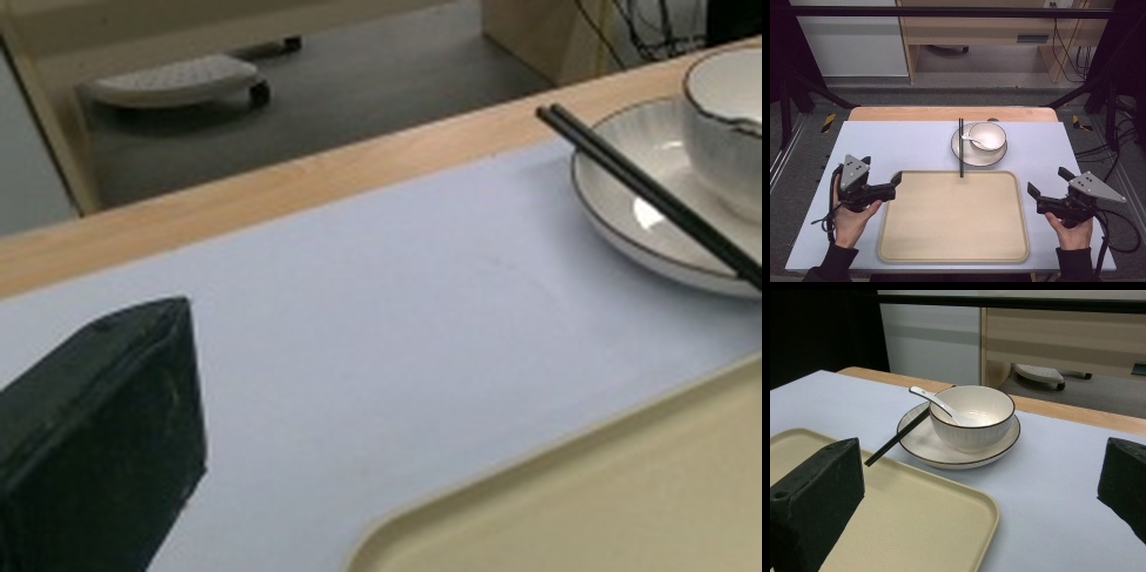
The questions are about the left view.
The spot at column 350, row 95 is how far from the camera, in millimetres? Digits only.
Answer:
1876
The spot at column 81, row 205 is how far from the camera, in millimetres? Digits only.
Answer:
1451
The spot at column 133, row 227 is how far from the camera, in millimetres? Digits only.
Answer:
484
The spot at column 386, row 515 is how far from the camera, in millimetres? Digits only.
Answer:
262
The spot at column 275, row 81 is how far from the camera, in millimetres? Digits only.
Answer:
1987
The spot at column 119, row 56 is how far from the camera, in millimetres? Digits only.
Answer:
1353
